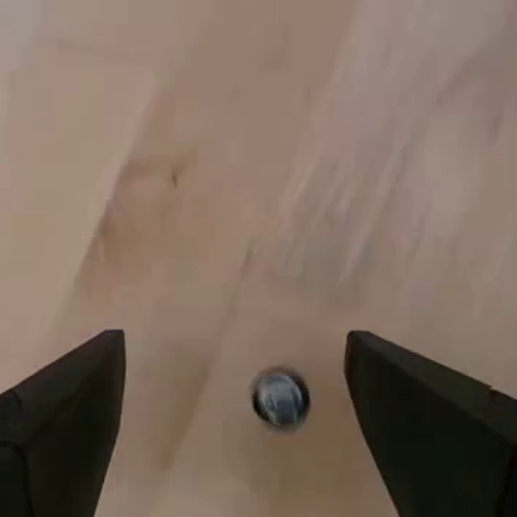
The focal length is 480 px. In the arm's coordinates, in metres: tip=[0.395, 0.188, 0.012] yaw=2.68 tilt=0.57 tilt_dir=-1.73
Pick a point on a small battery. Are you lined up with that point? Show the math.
Small battery: at (279, 397)
Spot straight below the gripper: (252, 353)
Gap right in the picture: about 0.008 m
Gap up in the picture: about -0.008 m
Picture right, in the arm's axes = (cos(yaw), sin(yaw)) = (cos(2.68), sin(2.68)) = (-0.895, 0.445)
Picture up, in the arm's axes = (-sin(yaw), cos(yaw)) = (-0.445, -0.895)
Move = gap right * picture right + gap up * picture up = 0.008 * (-0.895, 0.445) + (-0.008) * (-0.445, -0.895) = (-0.004, 0.011) m
New position = tip + move = (0.395, 0.188) + (-0.004, 0.011) = (0.391, 0.199) m
Length of the move = sqrt((-0.004)^2 + 0.011^2) = 0.012 m
Lined up (within 0.02 m)? 0.012 < 0.02, so yes
